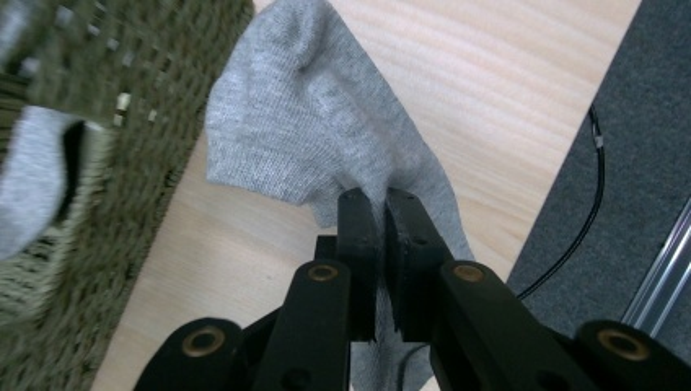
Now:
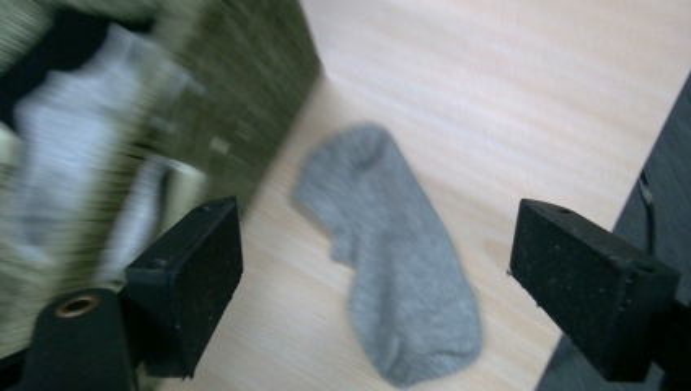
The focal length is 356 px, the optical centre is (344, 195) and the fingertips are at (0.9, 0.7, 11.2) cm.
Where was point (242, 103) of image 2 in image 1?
[154, 48]
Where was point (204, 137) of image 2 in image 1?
[108, 90]
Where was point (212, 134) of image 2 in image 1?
[118, 86]
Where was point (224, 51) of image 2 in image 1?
out of view
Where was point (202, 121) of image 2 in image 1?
[102, 68]
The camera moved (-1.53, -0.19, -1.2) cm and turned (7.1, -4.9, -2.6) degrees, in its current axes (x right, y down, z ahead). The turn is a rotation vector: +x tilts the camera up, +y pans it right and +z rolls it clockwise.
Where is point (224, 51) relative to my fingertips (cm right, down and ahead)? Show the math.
In image 1: out of view, so can't triangulate
Depth ≈ 12.5 cm
Right of the camera = (x - centre x) · depth / focal length = (224 - 344) · 12.5 / 356 = -4.2 cm
Down from the camera = (y - centre y) · depth / focal length = (51 - 195) · 12.5 / 356 = -5.1 cm
From the fingertips = (right, down, depth) - fingertips = (-4.2, -5.1, 12.5) - (0.9, 0.7, 11.2) = (-5.1, -5.8, 1.3) cm
Would closing now pinch that exact spot? no
